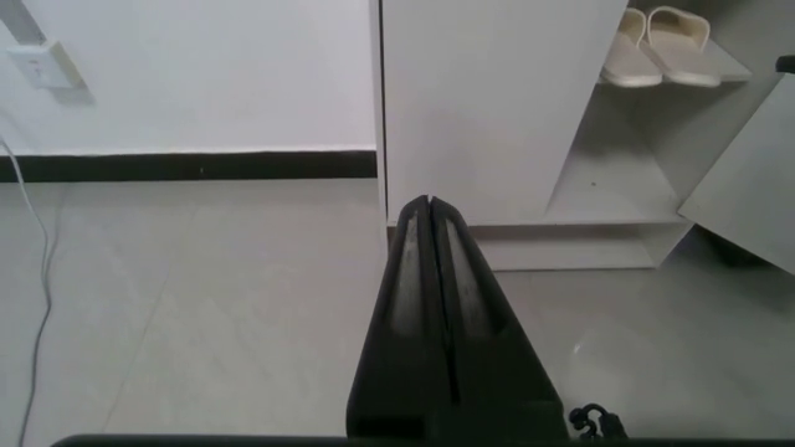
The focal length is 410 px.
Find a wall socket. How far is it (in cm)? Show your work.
Position in the image: (45, 66)
Endpoints: (44, 42), (44, 87)
Apparent size = 87 - 42 = 45 px
Physical size ~ 7.4 cm
Depth = focal length * physical size / apparent size = 410 * 7.4 / 45 = 67.4 cm
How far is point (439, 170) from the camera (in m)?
0.517
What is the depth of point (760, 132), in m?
0.471
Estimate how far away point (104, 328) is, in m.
0.637
